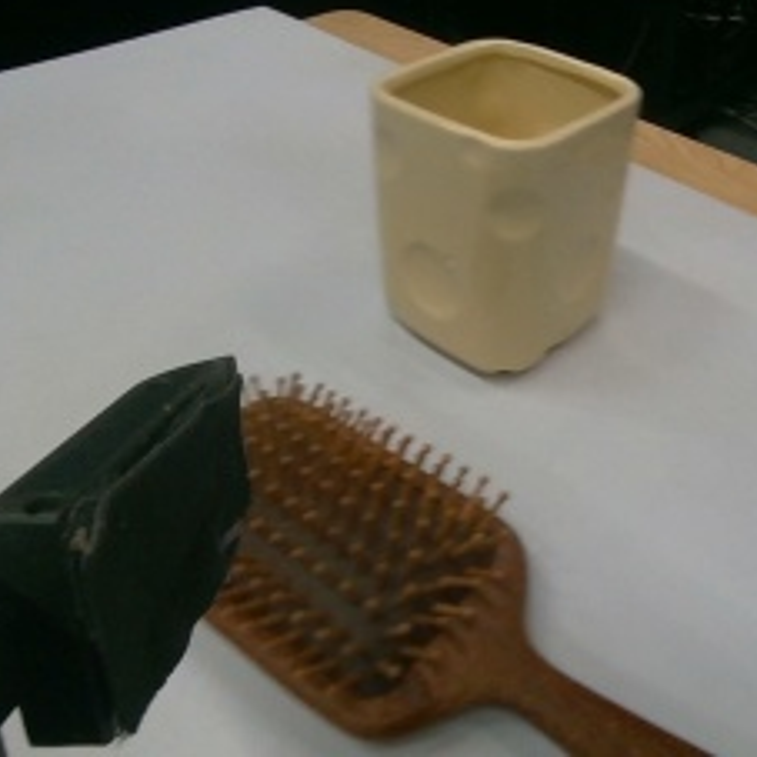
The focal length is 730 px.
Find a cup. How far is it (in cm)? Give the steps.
Pixel: (505, 118)
Endpoints: (462, 361), (514, 42)
Size in pixels = sqrt((514 - 462)^2 + (361 - 42)^2) = 323 px
True size ≈ 13.4 cm
Distance = focal length * true size / size in pixels = 730 * 13.4 / 323 = 30.3 cm
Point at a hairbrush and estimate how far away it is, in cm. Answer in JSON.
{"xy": [371, 598], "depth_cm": 20.5}
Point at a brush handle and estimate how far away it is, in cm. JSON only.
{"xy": [538, 698], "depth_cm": 19.8}
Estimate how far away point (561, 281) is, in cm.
28.4
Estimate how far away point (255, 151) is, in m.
0.45
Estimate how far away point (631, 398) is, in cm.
30.3
